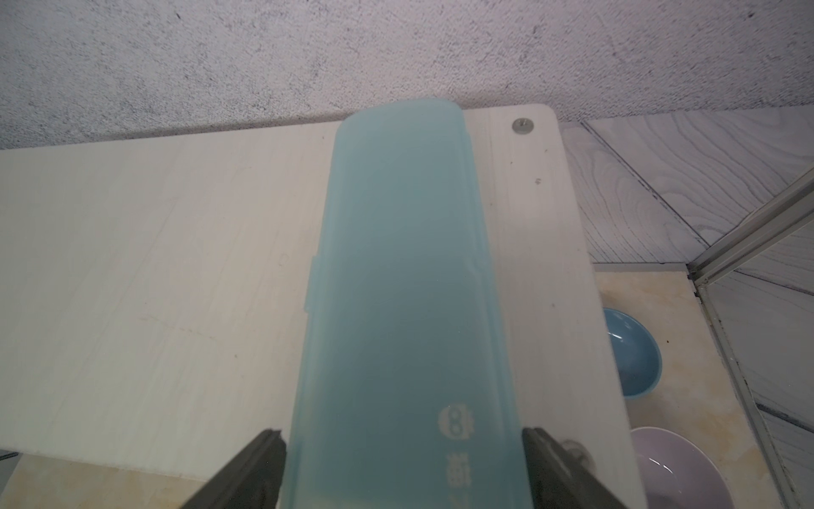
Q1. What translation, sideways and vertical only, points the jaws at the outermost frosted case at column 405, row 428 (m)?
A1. right by 0.000, then up by 0.006

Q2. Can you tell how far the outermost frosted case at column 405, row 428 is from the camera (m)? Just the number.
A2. 0.089

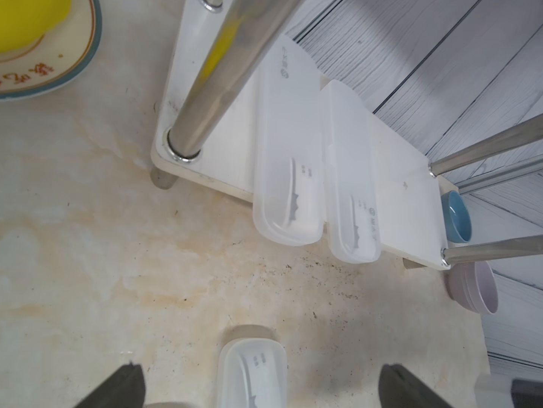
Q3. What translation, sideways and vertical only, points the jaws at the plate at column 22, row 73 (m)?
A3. left by 0.177, then up by 0.099

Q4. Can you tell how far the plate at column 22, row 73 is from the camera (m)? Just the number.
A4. 0.194

